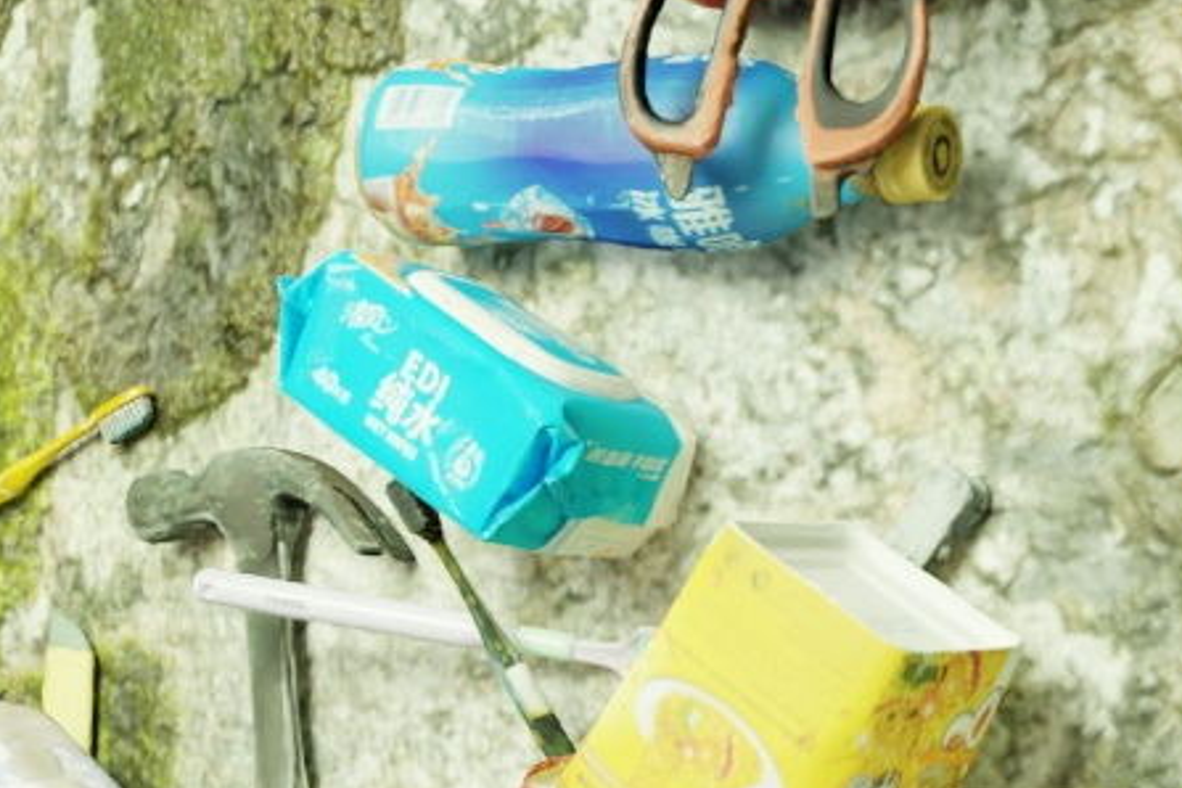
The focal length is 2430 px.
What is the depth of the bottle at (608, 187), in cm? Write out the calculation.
Edges: (347, 161), (961, 153)
Real span parallel to the image plane ≈ 20.5 cm
Span in pixels = √((961 - 347)² + (161 - 153)²) = 614 px
Distance from the camera = focal length × real span / span in pixels = 2430 × 20.5 / 614 = 81.1 cm
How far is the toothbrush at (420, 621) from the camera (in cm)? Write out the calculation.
Edges: (192, 589), (637, 653)
Real span parallel to the image plane ≈ 16.0 cm
Span in pixels = √((637 - 192)² + (653 - 589)²) = 450 px
Distance from the camera = focal length × real span / span in pixels = 2430 × 16.0 / 450 = 86.4 cm
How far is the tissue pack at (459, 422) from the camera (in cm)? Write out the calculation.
Edges: (285, 277), (663, 528)
Real span parallel to the image plane ≈ 15.6 cm
Span in pixels = √((663 - 285)² + (528 - 277)²) = 454 px
Distance from the camera = focal length × real span / span in pixels = 2430 × 15.6 / 454 = 83.5 cm
